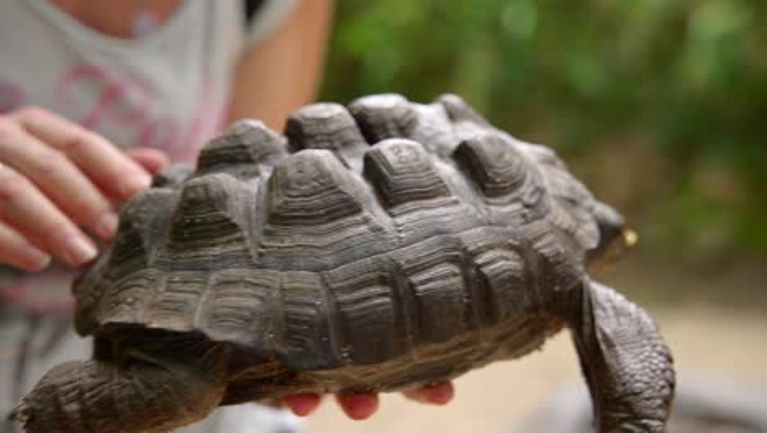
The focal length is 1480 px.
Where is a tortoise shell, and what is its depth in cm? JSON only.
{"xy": [354, 243], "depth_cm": 79.1}
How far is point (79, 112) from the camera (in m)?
1.040
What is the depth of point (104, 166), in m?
0.902
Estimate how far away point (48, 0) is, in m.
1.012
